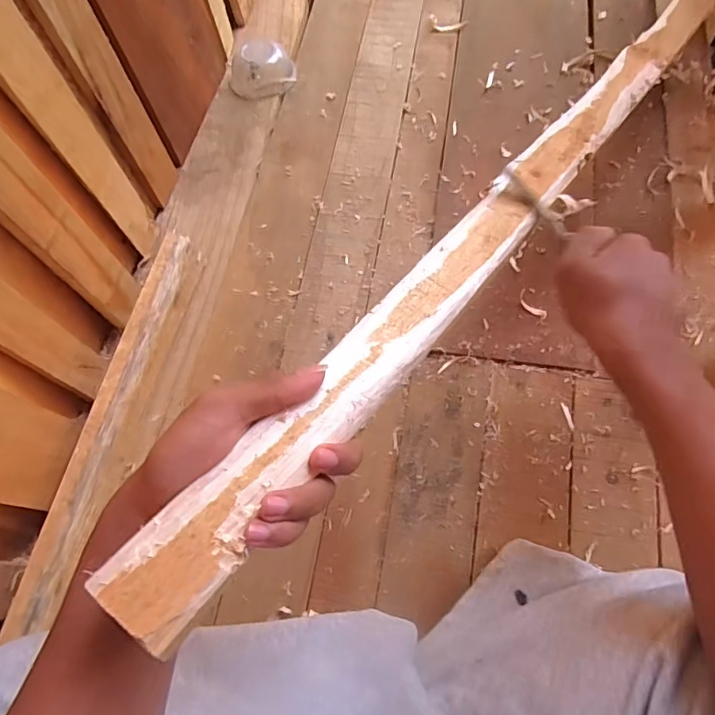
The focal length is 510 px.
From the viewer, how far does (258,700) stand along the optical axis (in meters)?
0.339

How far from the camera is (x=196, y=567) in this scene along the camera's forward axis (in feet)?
0.775

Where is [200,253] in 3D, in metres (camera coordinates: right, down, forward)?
(-0.196, -0.130, 0.637)

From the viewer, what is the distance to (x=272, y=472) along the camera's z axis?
10.53 inches

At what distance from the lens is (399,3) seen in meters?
0.826

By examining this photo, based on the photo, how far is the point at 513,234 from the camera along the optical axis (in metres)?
0.393

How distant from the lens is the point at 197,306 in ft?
2.048

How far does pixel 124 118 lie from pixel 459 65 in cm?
48.8

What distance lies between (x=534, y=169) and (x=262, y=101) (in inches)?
19.13

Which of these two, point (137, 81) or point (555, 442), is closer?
point (555, 442)

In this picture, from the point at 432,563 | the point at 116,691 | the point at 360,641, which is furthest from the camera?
the point at 432,563

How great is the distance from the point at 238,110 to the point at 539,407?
0.597 metres

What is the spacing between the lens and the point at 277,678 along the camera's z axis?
355 millimetres

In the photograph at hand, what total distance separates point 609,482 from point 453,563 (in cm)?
18.2

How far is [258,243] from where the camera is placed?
0.659 m

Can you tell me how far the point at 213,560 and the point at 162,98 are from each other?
622 millimetres

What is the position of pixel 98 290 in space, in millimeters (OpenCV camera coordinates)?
(-278, -72, 547)

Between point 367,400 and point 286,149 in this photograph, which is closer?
point 367,400

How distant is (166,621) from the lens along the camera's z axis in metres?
0.226

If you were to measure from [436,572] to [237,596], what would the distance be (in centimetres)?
19.2

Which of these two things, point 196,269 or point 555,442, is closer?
point 555,442

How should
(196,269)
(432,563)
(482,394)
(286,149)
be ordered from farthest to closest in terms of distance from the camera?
1. (286,149)
2. (196,269)
3. (482,394)
4. (432,563)

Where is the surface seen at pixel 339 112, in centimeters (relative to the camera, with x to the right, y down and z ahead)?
(-2.6, -35.6, 74.3)
